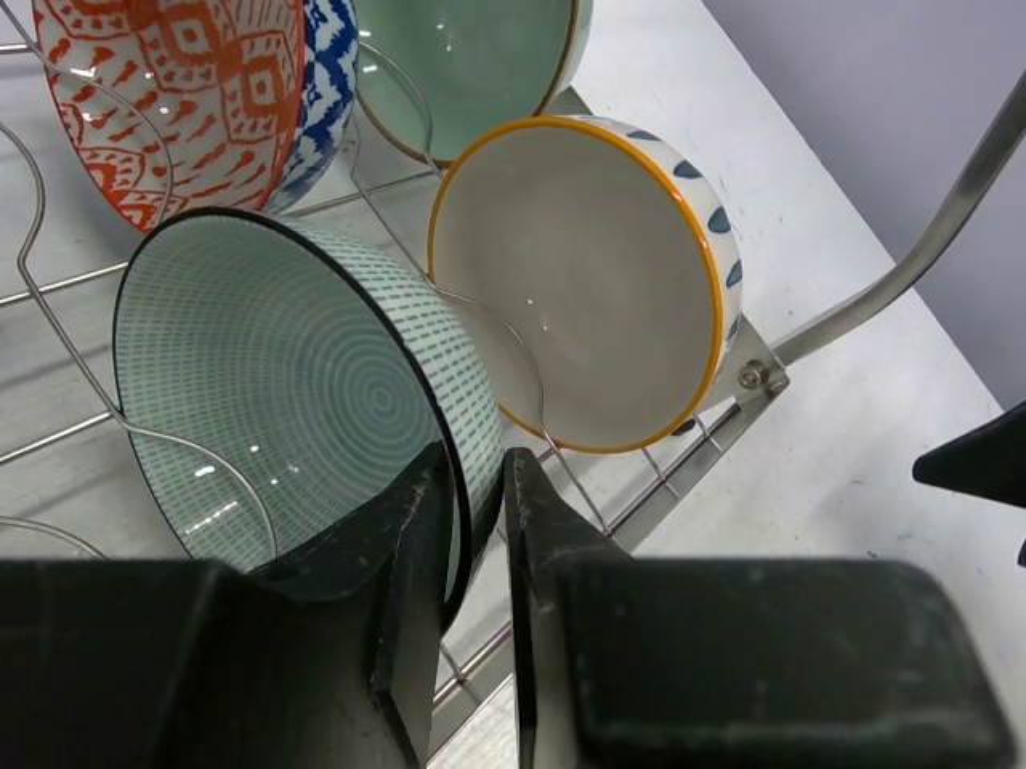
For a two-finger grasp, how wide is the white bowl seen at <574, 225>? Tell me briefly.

Looks like 0.100 metres.

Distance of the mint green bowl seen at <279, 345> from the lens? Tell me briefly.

0.163 metres.

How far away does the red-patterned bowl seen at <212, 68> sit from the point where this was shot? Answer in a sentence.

Its depth is about 0.202 metres.

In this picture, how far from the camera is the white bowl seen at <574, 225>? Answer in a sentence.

I'd say 0.193 metres.

